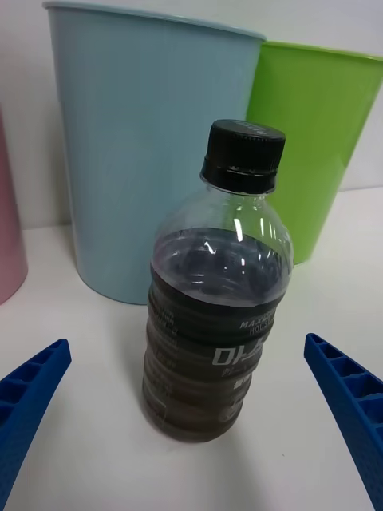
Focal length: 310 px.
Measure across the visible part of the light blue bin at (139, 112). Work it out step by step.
True span ≈ 22.3 cm
Opposite edges: (99, 292), (155, 13)
Span in the image = √((155 - 99)² + (292 - 13)²) = 285 px
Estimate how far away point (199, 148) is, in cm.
22.6
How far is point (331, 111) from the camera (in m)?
0.28
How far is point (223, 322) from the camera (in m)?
0.13
